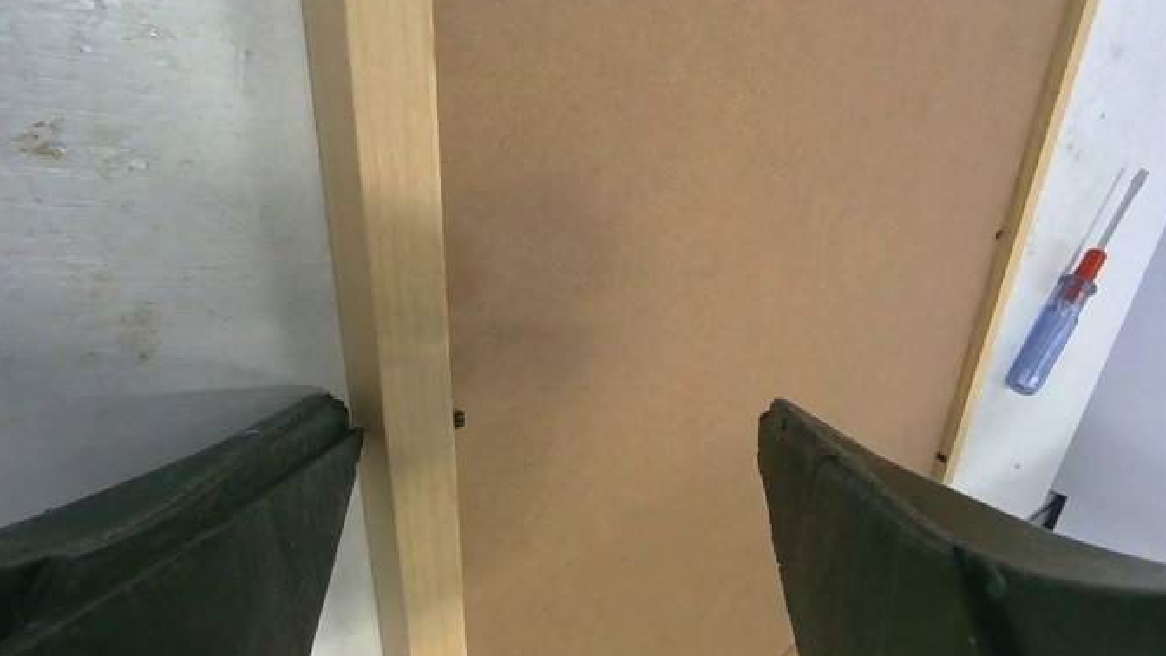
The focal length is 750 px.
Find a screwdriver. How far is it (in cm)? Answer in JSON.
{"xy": [1057, 320], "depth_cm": 47.4}
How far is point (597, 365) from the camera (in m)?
0.194
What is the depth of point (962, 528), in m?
0.082
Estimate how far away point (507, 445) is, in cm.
18.0
